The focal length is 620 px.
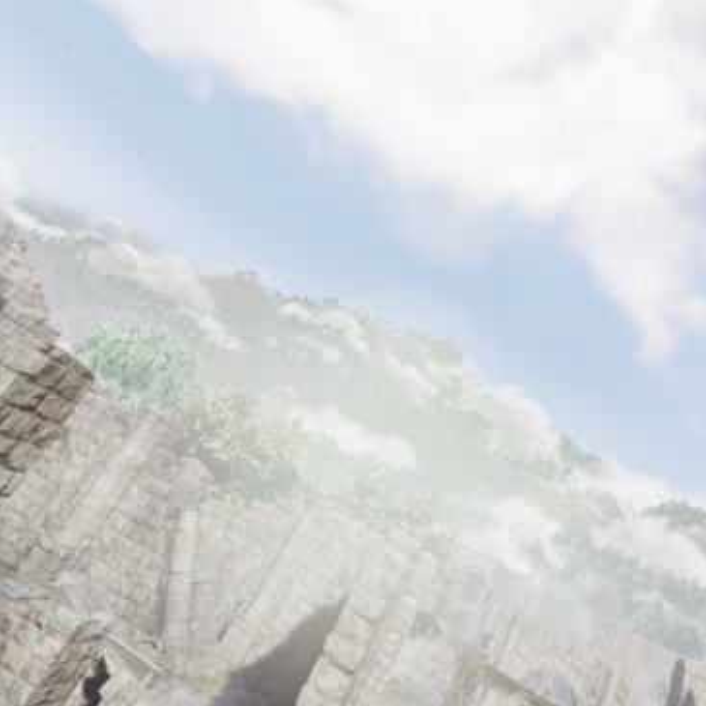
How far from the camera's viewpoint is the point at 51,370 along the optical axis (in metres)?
8.33

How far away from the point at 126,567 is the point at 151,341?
69.1 ft

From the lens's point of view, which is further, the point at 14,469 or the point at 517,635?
the point at 517,635

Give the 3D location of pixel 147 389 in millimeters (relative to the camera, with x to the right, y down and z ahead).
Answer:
(-12184, 1917, 40625)

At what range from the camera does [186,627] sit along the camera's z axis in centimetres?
2053

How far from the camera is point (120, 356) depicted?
128 feet

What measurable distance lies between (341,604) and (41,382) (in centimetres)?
1937

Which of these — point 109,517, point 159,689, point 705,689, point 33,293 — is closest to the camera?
point 159,689

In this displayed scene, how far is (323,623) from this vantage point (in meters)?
17.0

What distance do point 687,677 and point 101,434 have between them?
2524cm

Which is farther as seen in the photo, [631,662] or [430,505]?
[631,662]

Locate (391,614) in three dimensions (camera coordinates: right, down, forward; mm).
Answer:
(1205, 6792, 17464)

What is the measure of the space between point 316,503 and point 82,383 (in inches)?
706

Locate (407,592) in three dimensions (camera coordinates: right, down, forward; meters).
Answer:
(1.84, 7.14, 19.86)

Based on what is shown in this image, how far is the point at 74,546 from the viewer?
21.7 m

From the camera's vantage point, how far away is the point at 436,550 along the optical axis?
32632 mm

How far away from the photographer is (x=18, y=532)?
22.8 metres

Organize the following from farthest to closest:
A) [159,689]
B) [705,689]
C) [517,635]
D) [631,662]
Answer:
[631,662] > [517,635] > [705,689] > [159,689]

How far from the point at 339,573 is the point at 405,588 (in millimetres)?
7317

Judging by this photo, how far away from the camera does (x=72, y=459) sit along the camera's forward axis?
23.1 meters

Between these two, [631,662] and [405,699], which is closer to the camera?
[405,699]

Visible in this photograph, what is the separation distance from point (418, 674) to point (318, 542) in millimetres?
41077

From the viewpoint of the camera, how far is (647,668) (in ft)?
201
